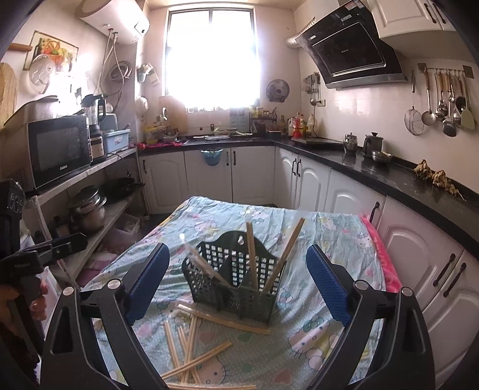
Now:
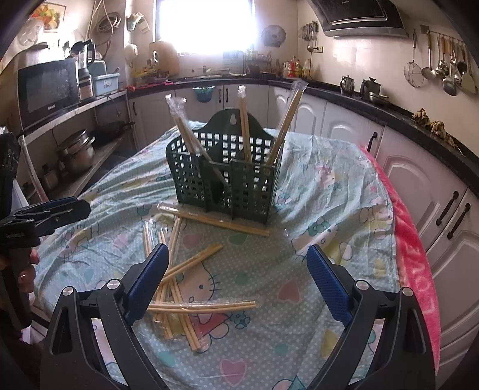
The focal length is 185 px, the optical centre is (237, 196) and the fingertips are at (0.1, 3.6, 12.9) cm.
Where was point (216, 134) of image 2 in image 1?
[226, 249]
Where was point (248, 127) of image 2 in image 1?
[254, 248]
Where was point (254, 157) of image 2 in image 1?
[259, 271]
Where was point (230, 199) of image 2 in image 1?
[238, 304]
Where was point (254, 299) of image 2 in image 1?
[255, 383]
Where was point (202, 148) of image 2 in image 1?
[213, 269]
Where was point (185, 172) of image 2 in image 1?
[198, 278]
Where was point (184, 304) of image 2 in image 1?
[202, 385]
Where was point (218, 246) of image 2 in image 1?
[228, 343]
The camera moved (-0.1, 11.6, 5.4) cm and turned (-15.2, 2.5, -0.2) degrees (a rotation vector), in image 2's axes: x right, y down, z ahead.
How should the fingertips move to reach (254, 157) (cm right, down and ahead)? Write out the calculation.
In image 1: (259, 271)
Lens distortion: too large to triangulate
Depth by eye ≈ 30.7 cm
Right of the camera = (x − centre x) × depth / focal length = (254 − 237) × 30.7 / 185 = 2.8 cm
Down from the camera = (y − centre y) × depth / focal length = (157 − 196) × 30.7 / 185 = -6.5 cm
Offset = (right, down, depth) − fingertips = (2.8, -6.5, 30.7) − (0.1, 3.6, 12.9) = (2.7, -10.1, 17.8) cm
Between the fingers? no
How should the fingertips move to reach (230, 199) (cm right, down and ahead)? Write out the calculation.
In image 1: (238, 304)
Lens distortion: too large to triangulate
Depth by eye ≈ 29.2 cm
Right of the camera = (x − centre x) × depth / focal length = (230 − 237) × 29.2 / 185 = -1.1 cm
Down from the camera = (y − centre y) × depth / focal length = (199 − 196) × 29.2 / 185 = 0.5 cm
Offset = (right, down, depth) − fingertips = (-1.1, 0.5, 29.2) − (0.1, 3.6, 12.9) = (-1.2, -3.1, 16.3) cm
Between the fingers? no
